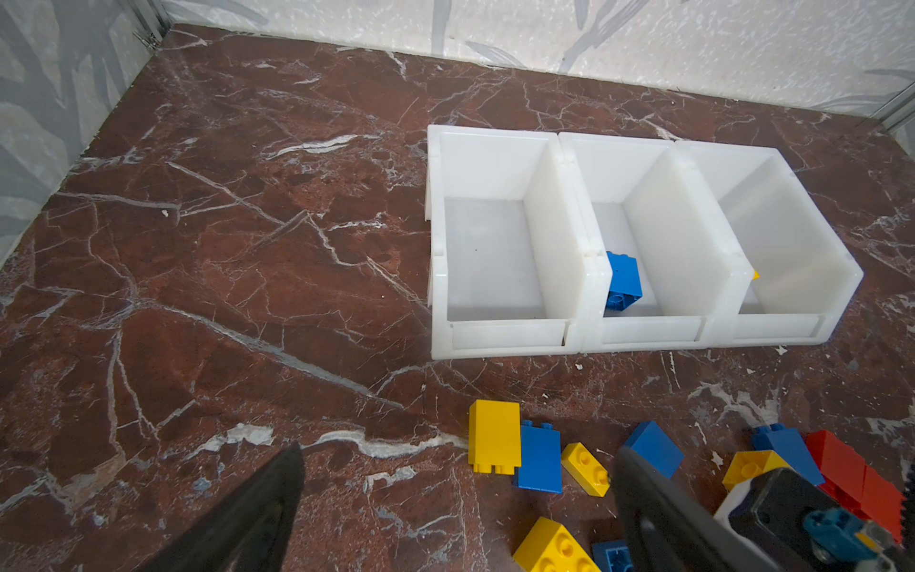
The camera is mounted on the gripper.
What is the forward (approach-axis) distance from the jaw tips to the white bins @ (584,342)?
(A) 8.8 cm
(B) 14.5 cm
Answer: B
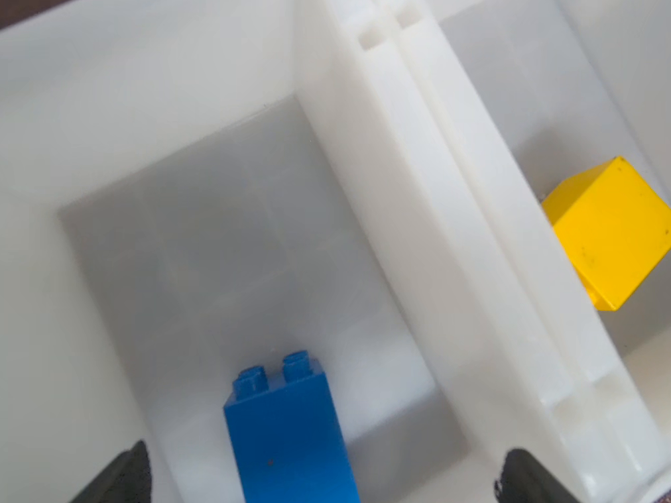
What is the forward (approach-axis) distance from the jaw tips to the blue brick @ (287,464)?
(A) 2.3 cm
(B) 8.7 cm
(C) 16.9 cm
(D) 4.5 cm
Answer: A
